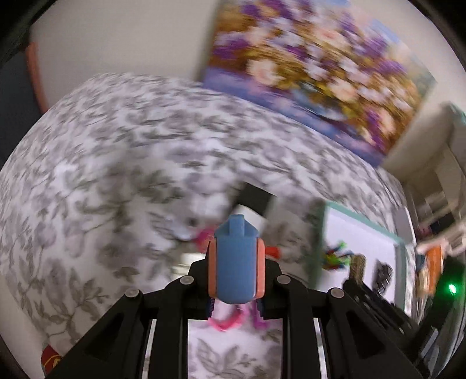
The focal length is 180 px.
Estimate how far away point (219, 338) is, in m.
0.17
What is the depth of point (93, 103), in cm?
32.4
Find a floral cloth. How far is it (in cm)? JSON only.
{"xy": [102, 174], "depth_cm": 24.0}
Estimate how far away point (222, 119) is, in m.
0.36
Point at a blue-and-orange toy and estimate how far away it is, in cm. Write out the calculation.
Pixel: (236, 262)
Edge pixels: (207, 259), (265, 259)
Apparent size = 265 - 207 = 58 px
Actual size: about 2.5 cm
Depth = focal length * actual size / apparent size = 180 * 2.5 / 58 = 7.8 cm
